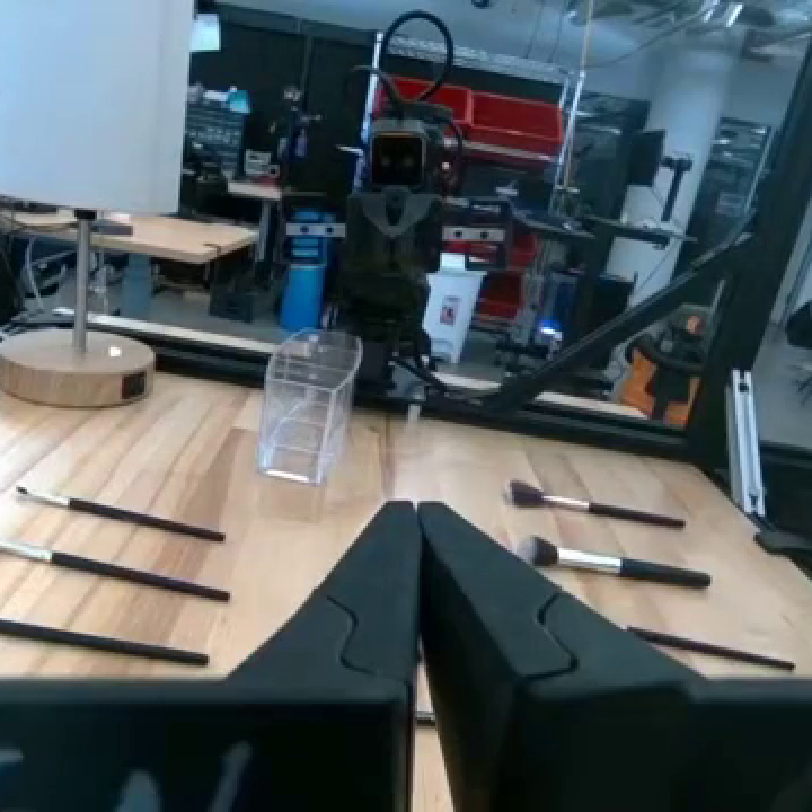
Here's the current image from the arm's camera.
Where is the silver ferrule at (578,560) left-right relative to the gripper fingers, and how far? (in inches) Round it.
right 6
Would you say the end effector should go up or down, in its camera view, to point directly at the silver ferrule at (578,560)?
down
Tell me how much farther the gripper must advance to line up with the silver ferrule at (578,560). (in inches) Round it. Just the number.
14
